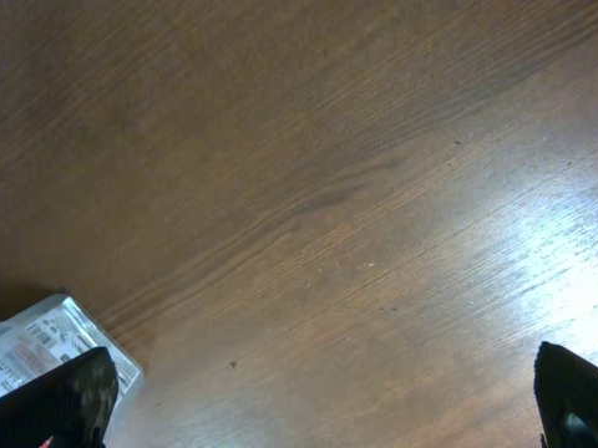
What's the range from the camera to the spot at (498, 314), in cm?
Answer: About 34.1cm.
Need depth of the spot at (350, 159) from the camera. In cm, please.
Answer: About 31.8cm.
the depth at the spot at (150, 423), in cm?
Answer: About 39.1cm.
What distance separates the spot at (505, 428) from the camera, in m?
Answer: About 0.368m.
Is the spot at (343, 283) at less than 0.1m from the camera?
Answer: No.
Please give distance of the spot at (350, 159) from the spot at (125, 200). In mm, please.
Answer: About 188mm.
